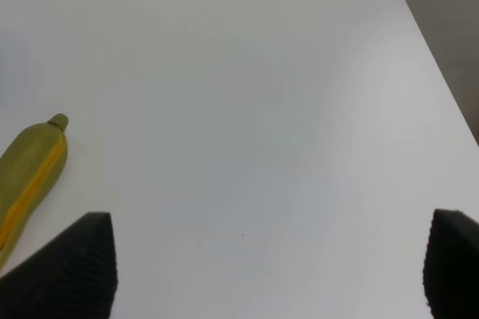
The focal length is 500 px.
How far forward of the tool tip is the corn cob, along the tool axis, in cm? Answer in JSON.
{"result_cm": 29.5}
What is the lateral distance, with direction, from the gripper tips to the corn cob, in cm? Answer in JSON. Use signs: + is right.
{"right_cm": -19.2}
